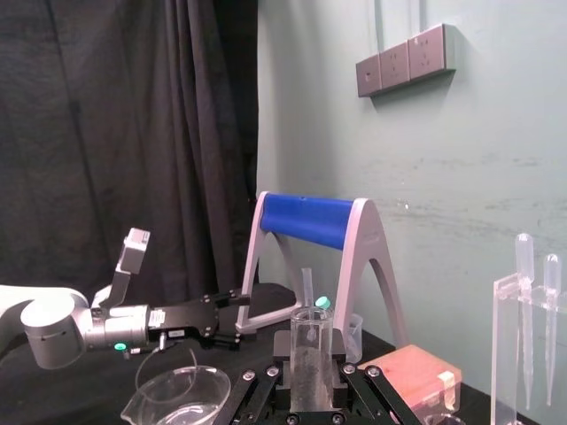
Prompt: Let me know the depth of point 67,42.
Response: Approx. 1.118 m.

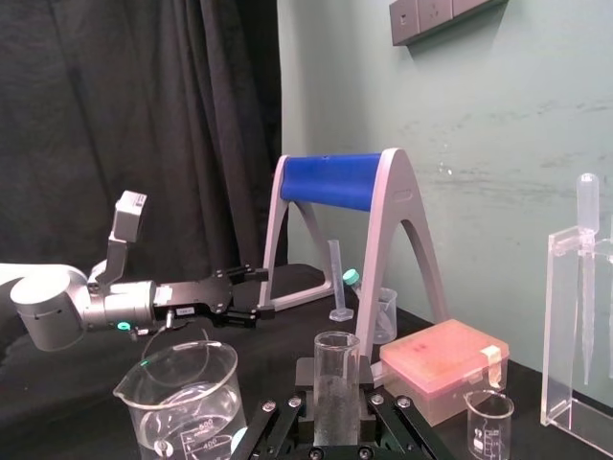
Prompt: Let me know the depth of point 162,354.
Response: Approx. 0.343 m.

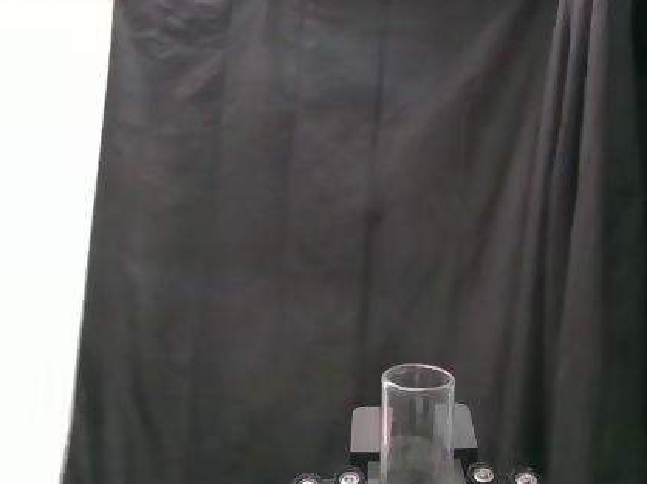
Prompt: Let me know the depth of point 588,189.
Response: Approx. 0.920 m.

